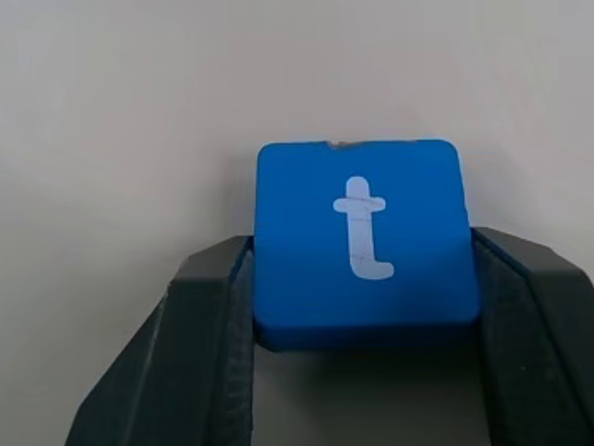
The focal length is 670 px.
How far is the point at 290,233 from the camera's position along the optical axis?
0.10 m

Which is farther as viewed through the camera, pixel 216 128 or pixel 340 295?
pixel 216 128

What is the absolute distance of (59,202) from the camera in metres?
0.12

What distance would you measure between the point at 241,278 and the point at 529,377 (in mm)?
36

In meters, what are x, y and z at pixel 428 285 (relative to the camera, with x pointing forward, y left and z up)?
(0.091, -0.018, -0.009)

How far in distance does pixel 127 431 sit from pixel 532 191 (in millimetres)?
80

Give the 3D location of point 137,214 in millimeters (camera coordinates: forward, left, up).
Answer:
(114, 27, 1)

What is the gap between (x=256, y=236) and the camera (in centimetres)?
9.6

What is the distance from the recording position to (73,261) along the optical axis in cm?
10.9

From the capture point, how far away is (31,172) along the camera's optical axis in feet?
0.39

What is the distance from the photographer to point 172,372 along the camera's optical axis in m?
0.07

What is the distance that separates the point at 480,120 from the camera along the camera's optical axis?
120 mm

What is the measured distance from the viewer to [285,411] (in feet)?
0.33

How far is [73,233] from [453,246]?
6.2 cm

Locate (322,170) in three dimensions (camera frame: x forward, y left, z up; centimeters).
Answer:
(10.1, -0.4, 0.8)

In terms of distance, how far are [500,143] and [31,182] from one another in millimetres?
83

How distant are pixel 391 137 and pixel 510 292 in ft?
0.16

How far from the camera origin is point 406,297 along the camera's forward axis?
90 mm

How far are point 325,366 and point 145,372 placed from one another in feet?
0.14
